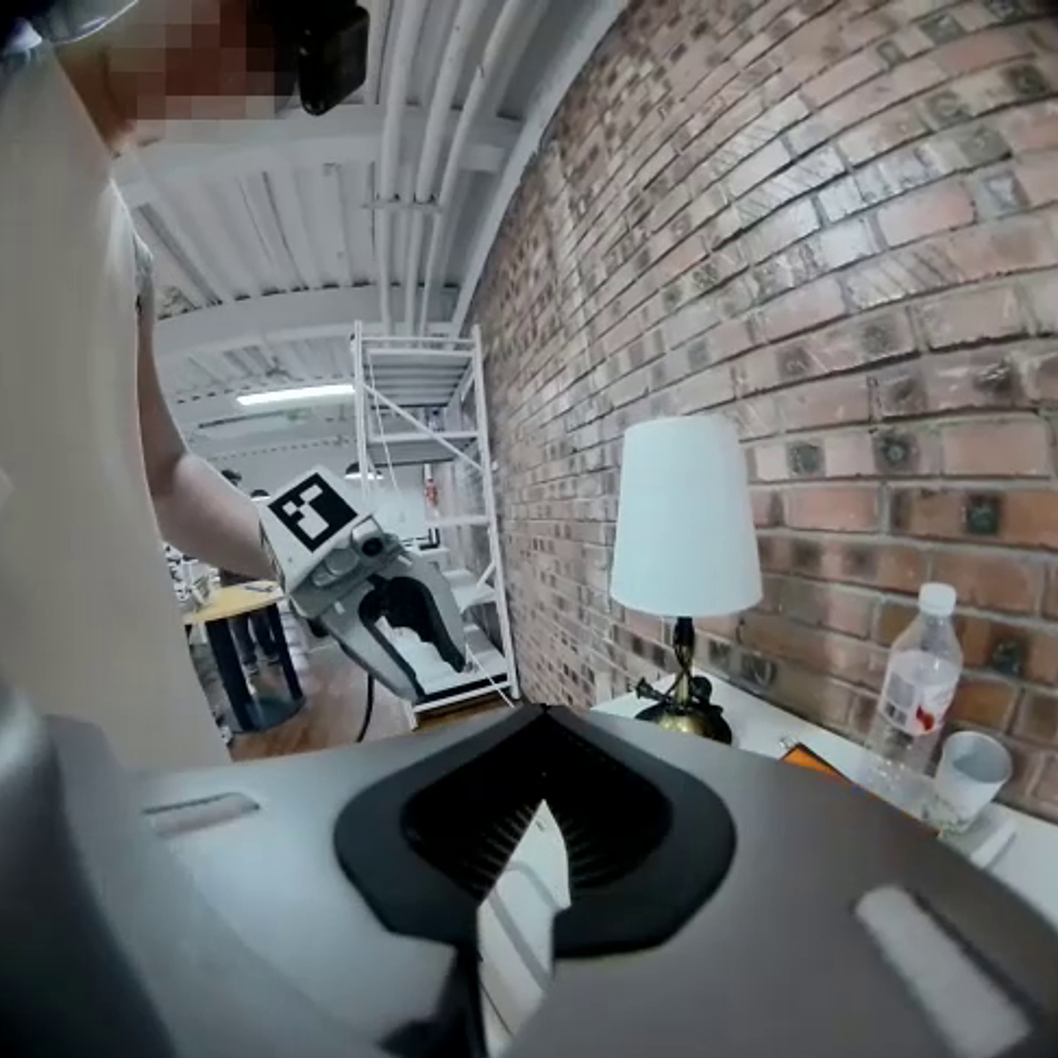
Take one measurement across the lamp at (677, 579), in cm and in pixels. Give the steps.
True span ≈ 15.6 cm
Endpoints: (612, 579), (760, 579)
Span in pixels = 760 - 612 = 148 px
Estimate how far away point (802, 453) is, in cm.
36.7
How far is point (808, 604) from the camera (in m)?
0.379
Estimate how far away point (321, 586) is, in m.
0.219
